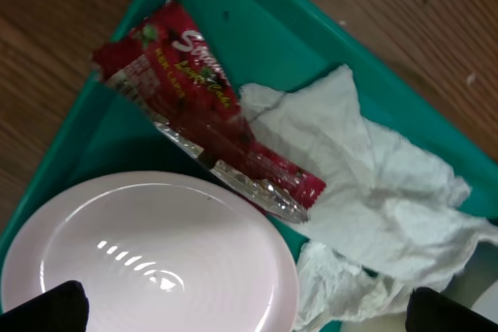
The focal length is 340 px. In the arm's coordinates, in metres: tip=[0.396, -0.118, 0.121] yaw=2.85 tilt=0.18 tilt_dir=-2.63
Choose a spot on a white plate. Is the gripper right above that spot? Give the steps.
White plate: at (176, 254)
Going straight down, the gripper lands at: (228, 194)
Offset right in the image ≈ -0.034 m
Offset up in the image ≈ -0.055 m
Image right, in the arm's axes = (cos(yaw), sin(yaw)) = (cos(2.85), sin(2.85)) = (-0.958, 0.287)
Image up, in the arm's axes = (-sin(yaw), cos(yaw)) = (-0.287, -0.958)
Move = offset right × image right + offset up × image up = -0.034 × (-0.958, 0.287) + (-0.055) × (-0.287, -0.958) = (0.048, 0.043) m
Target = tip + move = (0.396, -0.118) + (0.048, 0.043) = (0.444, -0.075) m
Length of the move = √(0.048² + 0.043²) = 0.064 m
Lined up (within 0.02 m)? 0.064 ≥ 0.02, so no
